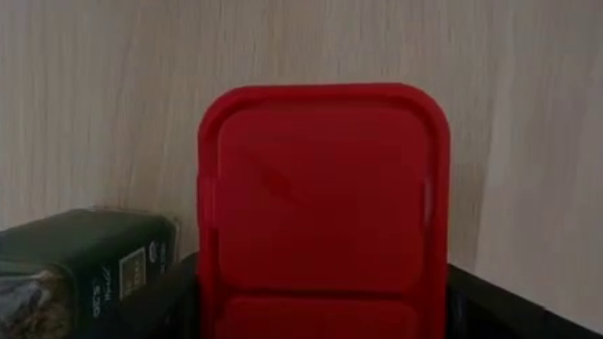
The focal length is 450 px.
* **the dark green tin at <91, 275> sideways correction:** Left: 53 mm
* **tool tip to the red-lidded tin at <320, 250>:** 30 mm
